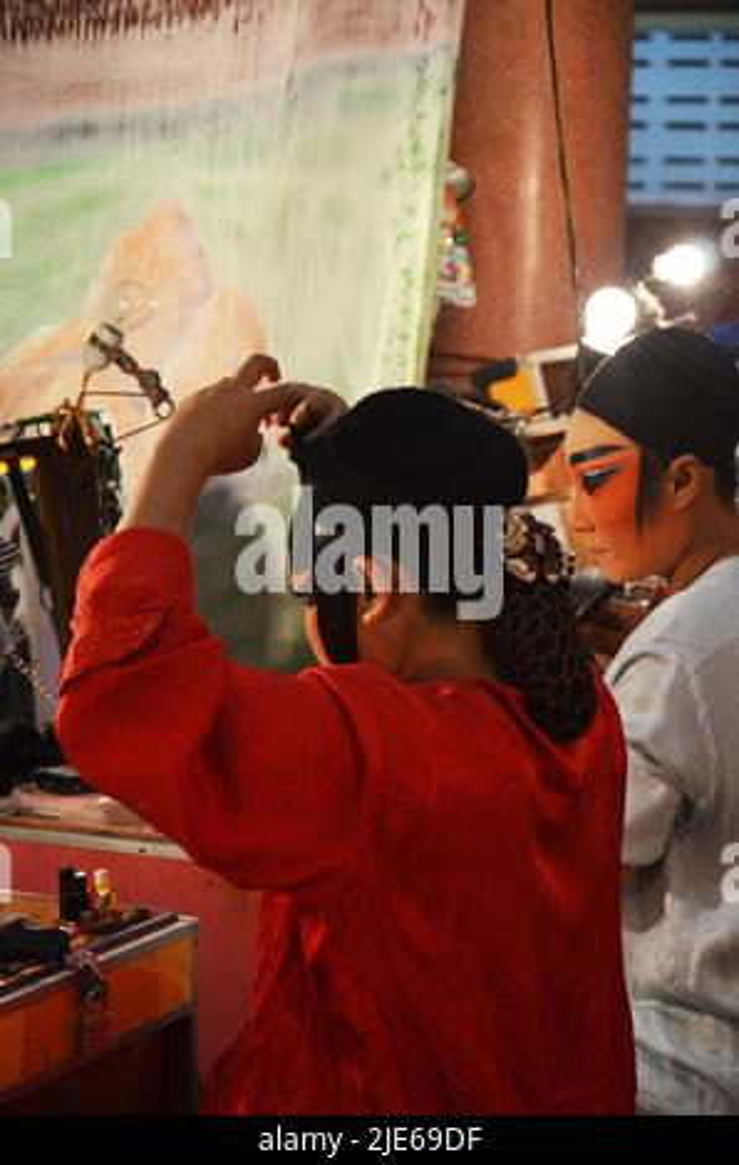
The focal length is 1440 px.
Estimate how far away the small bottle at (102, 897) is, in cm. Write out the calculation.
Edge pixels: (100, 868), (106, 919)
Real span ≈ 10.0 cm
Apparent span = sqrt((106 - 100)^2 + (919 - 868)^2) = 51 px
Depth = focal length * real span / apparent span = 1440 * 10.0 / 51 = 282.4 cm
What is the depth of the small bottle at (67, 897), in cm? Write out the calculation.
Edge pixels: (66, 865), (68, 922)
Real span ≈ 10.8 cm
Apparent span = sqrt((68 - 66)^2 + (922 - 865)^2) = 57 px
Depth = focal length * real span / apparent span = 1440 * 10.8 / 57 = 272.8 cm
